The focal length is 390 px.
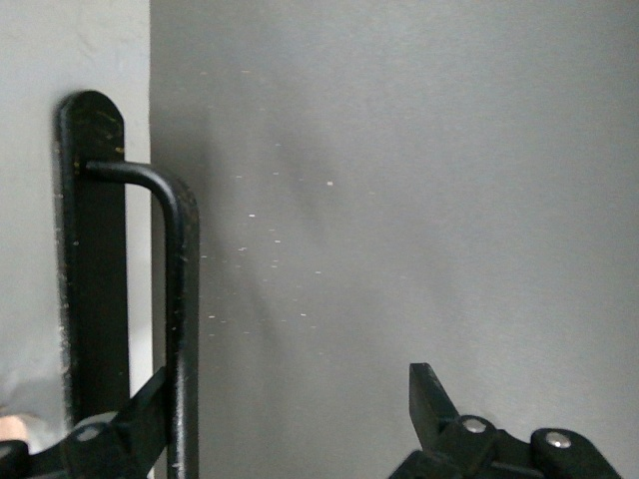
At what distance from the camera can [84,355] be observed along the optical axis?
13.4 centimetres

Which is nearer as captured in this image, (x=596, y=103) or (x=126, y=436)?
(x=126, y=436)

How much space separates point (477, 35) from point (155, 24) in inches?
8.50

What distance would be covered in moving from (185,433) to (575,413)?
276mm

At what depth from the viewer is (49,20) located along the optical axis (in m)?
0.12

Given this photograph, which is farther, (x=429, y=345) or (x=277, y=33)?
(x=429, y=345)

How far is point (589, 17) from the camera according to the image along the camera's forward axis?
23.6cm

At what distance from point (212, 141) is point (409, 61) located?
0.472ft

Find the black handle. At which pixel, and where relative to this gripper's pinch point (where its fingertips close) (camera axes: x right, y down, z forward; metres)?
(180, 298), offset (-0.032, -0.046, -0.049)

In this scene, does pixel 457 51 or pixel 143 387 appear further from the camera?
pixel 457 51

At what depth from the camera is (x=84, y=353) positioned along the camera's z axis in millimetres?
134

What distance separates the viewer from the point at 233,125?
10.57 inches

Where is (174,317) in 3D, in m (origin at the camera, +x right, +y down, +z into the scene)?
(-0.045, 0.022, 0.117)

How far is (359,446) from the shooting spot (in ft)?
0.96

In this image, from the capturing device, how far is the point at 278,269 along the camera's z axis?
280 mm

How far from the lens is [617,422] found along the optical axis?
0.890ft

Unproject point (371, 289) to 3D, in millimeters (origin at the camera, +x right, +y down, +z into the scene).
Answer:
(35, 33, 275)

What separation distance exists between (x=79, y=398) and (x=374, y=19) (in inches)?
10.19
